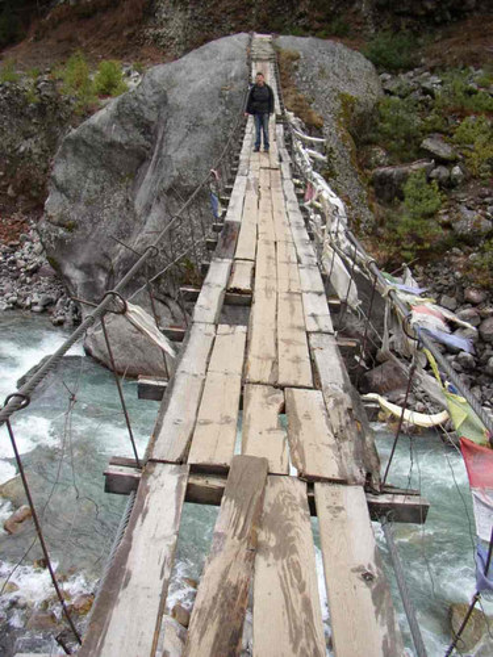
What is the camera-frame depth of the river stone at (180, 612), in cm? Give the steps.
Edges: (172, 607), (189, 620)
Real size parallel to the image plane ≈ 18.9 cm
Size in pixels = sqrt((189 - 172)^2 + (620 - 607)^2) = 21 px
Focal length ≈ 500 px
Distance from the camera = focal length * real size / size in pixels = 500 * 18.9 / 21 = 450.0 cm
